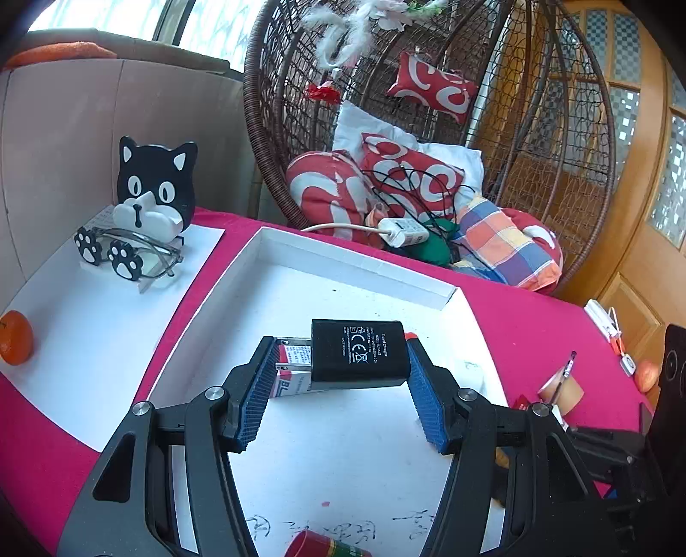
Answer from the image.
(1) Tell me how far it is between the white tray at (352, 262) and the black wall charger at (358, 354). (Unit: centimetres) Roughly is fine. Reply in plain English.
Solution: Taking depth into account, the white tray at (352, 262) and the black wall charger at (358, 354) are 20cm apart.
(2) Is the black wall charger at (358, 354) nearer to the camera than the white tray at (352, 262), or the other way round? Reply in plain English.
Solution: The white tray at (352, 262) and the black wall charger at (358, 354) differ in depth, and the closer of them is the black wall charger.
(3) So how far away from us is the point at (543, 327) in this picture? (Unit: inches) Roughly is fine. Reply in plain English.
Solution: The depth of the point at (543, 327) is 15in.
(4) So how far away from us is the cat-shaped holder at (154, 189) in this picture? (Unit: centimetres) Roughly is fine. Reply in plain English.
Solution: The range from the camera to the cat-shaped holder at (154, 189) is 23cm.
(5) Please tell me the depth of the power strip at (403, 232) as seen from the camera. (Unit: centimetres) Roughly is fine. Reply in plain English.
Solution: From where the picture was taken, the power strip at (403, 232) is about 44cm away.
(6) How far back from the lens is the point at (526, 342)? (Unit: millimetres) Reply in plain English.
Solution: The point at (526, 342) appears at a camera distance of 327mm.
